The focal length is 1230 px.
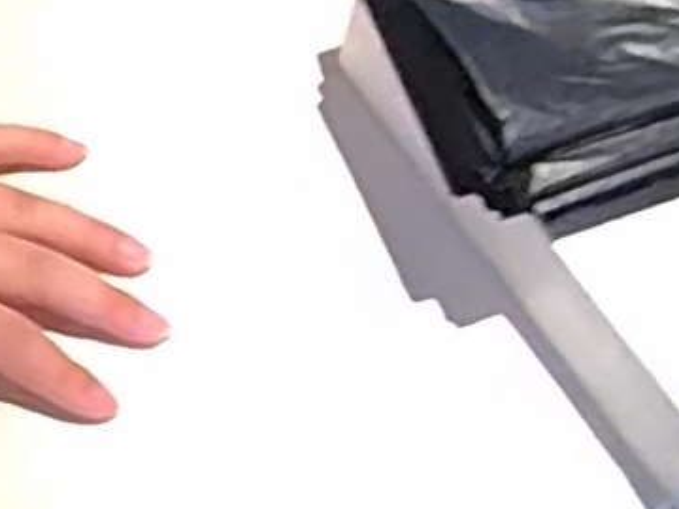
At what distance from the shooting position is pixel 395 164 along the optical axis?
463 mm

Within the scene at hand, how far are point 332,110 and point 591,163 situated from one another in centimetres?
12.0

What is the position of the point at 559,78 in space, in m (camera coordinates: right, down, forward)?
(0.065, -0.053, 0.383)

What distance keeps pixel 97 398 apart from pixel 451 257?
0.449ft

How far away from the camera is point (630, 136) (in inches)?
15.21

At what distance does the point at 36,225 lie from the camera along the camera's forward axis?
0.424m

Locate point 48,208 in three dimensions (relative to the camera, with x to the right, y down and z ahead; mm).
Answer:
(-103, -16, 429)

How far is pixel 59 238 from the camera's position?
1.401 feet

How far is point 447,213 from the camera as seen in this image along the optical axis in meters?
0.456

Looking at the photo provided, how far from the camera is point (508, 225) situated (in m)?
0.416

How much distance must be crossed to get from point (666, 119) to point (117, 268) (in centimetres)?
18.9

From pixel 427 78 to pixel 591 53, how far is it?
0.167ft

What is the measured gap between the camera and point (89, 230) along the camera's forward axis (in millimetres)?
433

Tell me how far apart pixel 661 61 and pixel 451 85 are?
2.55 inches

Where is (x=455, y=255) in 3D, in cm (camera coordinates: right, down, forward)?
(4.1, 0.0, 45.3)

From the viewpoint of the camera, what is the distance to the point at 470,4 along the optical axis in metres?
0.397

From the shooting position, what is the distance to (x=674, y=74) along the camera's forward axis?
397 millimetres

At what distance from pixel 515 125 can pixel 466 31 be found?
0.118 feet
